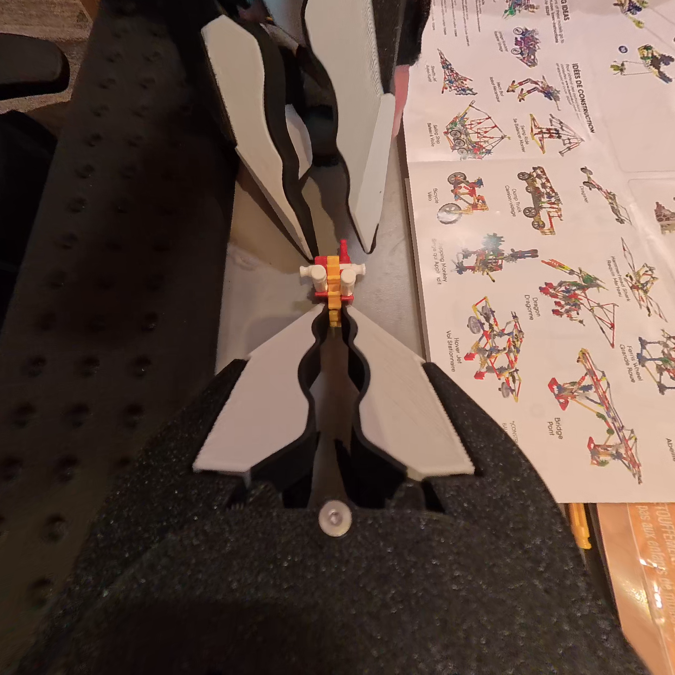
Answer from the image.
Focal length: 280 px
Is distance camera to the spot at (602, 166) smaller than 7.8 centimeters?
No.

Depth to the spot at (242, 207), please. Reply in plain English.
Somewhere near 17.6 centimeters.

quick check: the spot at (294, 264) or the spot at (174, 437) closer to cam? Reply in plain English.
The spot at (174, 437) is closer to the camera.

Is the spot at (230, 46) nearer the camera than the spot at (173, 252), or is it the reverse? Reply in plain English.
The spot at (230, 46) sits closer.

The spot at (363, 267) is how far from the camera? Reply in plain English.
About 14.5 centimeters from the camera.

